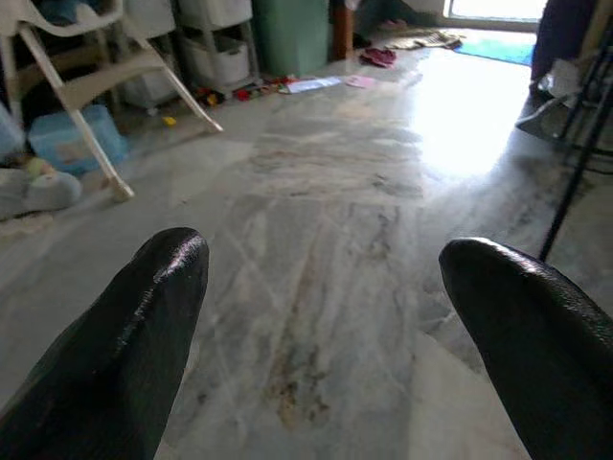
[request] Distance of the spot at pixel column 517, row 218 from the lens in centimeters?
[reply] From the lens, the spot at pixel column 517, row 218 is about 119.2 cm away.
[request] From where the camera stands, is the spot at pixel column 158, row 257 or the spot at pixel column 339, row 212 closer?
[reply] Depth-wise, of the spot at pixel column 158, row 257 and the spot at pixel column 339, row 212, the nearer is the spot at pixel column 158, row 257.
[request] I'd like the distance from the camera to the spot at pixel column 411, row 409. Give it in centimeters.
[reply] The spot at pixel column 411, row 409 has a depth from the camera of 80.3 cm.
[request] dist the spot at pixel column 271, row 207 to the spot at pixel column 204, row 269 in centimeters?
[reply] The distance of the spot at pixel column 271, row 207 from the spot at pixel column 204, row 269 is about 120.4 cm.
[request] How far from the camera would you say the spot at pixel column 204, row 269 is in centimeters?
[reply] Looking through the camera, the spot at pixel column 204, row 269 is about 9.9 cm away.
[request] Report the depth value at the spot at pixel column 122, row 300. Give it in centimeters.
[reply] The camera is separated from the spot at pixel column 122, row 300 by 6.7 cm.
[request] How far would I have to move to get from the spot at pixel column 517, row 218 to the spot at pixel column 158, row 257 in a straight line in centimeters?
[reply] The segment joining the spot at pixel column 517, row 218 and the spot at pixel column 158, row 257 has a length of 129.7 cm.
